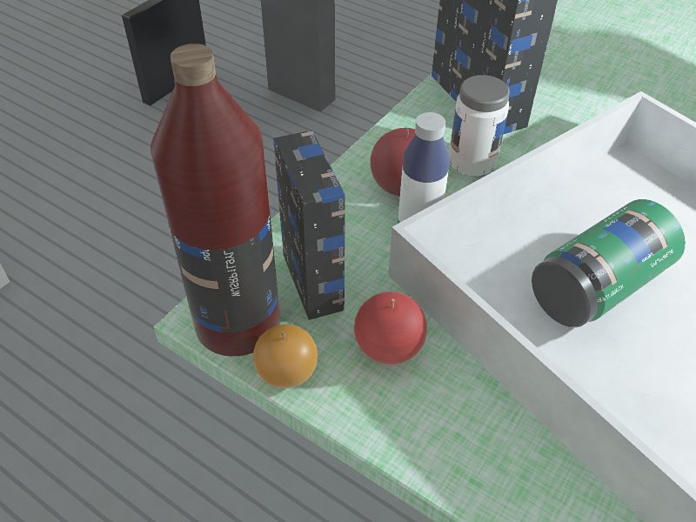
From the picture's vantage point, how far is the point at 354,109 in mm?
2554

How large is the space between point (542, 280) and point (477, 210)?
0.401 ft

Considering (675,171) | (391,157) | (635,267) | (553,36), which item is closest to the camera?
(635,267)

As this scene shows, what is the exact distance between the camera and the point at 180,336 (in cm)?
72.8

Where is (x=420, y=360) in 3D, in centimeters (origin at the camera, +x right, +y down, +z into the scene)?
(7.2, 9.9, 71.1)

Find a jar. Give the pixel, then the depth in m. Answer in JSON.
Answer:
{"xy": [478, 125], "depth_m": 0.832}

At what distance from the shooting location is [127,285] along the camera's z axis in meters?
1.997

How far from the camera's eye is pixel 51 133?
2.447 m

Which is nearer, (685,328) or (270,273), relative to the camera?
(270,273)

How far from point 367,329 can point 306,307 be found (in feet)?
0.296

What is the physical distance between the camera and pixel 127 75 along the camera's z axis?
2.684 meters

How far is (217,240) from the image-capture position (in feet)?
1.934

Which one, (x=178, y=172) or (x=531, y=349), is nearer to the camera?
(x=178, y=172)

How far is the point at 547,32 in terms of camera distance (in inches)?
33.77

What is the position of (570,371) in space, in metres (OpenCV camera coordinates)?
(0.217, 0.107, 0.701)

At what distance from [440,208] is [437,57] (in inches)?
13.71

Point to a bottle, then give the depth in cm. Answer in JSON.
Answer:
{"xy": [217, 206], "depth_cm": 56.2}

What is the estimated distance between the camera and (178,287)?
1994mm

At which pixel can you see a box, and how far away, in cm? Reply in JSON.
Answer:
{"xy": [311, 223], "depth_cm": 64.1}

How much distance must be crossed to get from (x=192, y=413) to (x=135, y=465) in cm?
17.4
